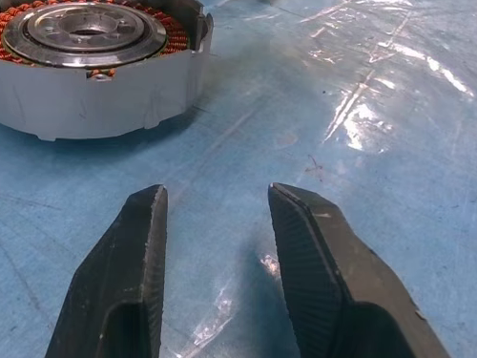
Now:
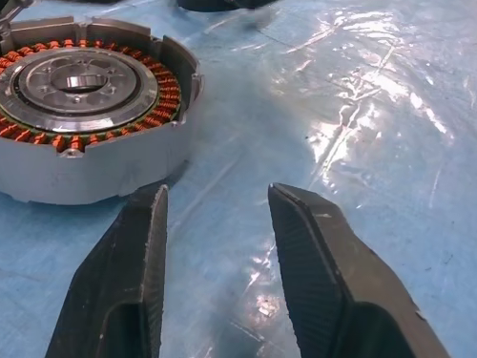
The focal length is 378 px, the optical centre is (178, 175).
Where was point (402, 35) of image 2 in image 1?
[415, 9]
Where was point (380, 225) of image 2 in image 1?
[403, 167]
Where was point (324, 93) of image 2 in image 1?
[340, 56]
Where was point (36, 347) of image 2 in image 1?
[59, 265]
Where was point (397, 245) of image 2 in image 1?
[421, 185]
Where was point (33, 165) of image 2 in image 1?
[56, 91]
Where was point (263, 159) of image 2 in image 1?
[281, 110]
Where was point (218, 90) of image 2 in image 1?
[233, 52]
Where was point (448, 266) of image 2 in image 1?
[476, 204]
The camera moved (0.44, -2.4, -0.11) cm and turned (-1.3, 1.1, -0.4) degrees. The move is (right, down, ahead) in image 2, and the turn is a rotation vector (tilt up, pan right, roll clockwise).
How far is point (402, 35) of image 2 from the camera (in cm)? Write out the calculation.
Match in image 1: (415, 9)
Lens distortion: small
With the camera's turn undone = (415, 9) rotated by (1.3, -1.1, 0.4) degrees = (409, 2)
Parallax in y = 2 - 35 = -33 px
Pixels from centre = 2 - 175 = -173 px
Depth = (focal length · move down - pixels from centre · move ahead) / parallax = (378 · (-2.4) - (-173) · (-0.11)) / (-33) = (-907.2 - 19.03) / (-33) = -926.23 / (-33) = 28.1 cm
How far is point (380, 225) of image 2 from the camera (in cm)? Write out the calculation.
Match in image 1: (403, 167)
Lens distortion: small
With the camera's turn undone = (403, 167) rotated by (1.3, -1.1, 0.4) degrees = (394, 160)
Parallax in y = 160 - 225 = -65 px
Pixels from centre = 160 - 175 = -15 px
Depth = (focal length · move down - pixels from centre · move ahead) / parallax = (378 · (-2.4) - (-15) · (-0.11)) / (-65) = (-907.2 - 1.65) / (-65) = -908.85 / (-65) = 14.0 cm
